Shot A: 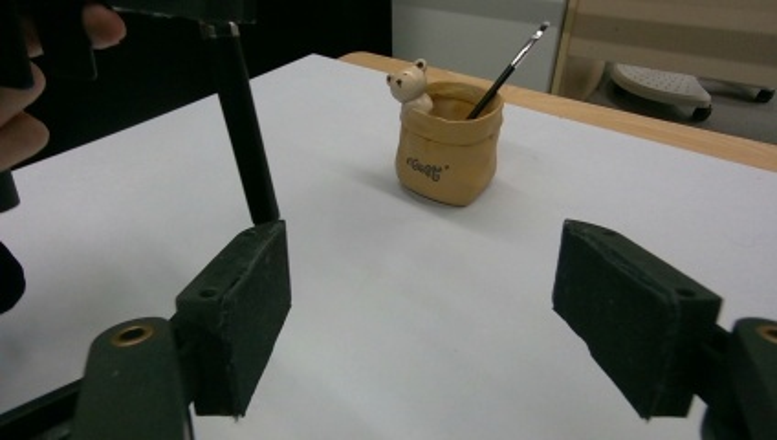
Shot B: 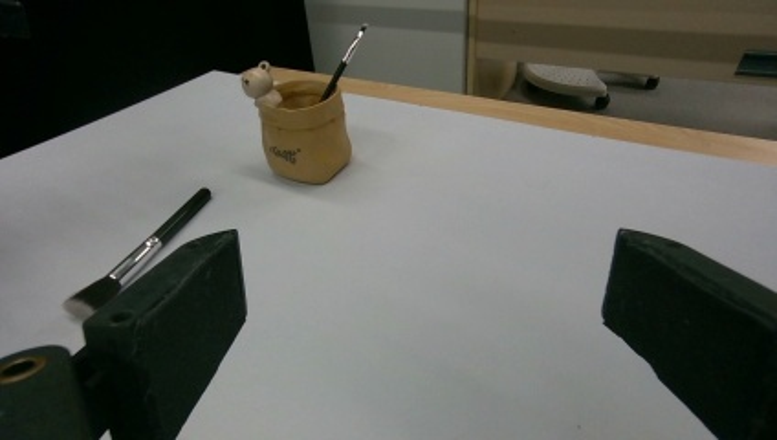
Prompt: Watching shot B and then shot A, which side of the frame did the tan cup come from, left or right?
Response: left

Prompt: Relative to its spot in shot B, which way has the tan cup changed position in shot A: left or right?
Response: right

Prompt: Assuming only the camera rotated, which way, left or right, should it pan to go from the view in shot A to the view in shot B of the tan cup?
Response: right

